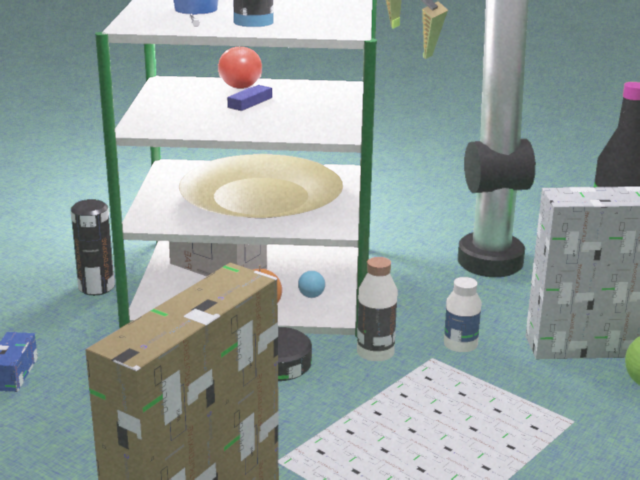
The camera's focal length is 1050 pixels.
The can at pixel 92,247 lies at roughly 4.9ft from the camera.
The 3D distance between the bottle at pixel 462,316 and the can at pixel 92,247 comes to 1.7ft.
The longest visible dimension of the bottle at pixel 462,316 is 0.3ft.
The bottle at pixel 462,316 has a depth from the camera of 4.5ft.
